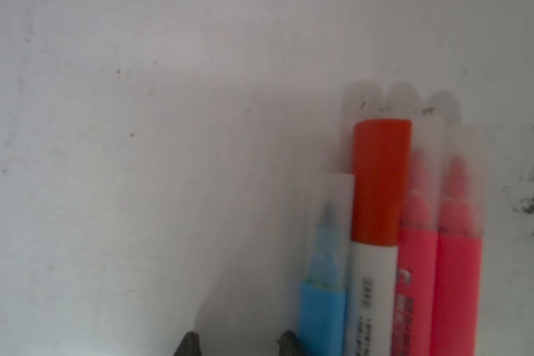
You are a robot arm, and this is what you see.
Q1. With a horizontal ruler's zero at the left edge of the photo, which has the larger reading, the blue pen at (x=324, y=286) or the pink pen at (x=460, y=241)?
A1. the pink pen

Q2. If a vertical crop line were drawn between the blue pen at (x=324, y=286) and the pink pen at (x=460, y=241), which side, right or left, should you keep to retain the blue pen at (x=324, y=286)?
A2. left

Q3. Moving the red cap at (x=383, y=136) the greatest distance sideways to touch a side border, which border, left or right, would it touch?
A3. left

Q4. Should an alarm that triggers when the red cap at (x=383, y=136) is right of the gripper in the camera view stay silent?
A4. no

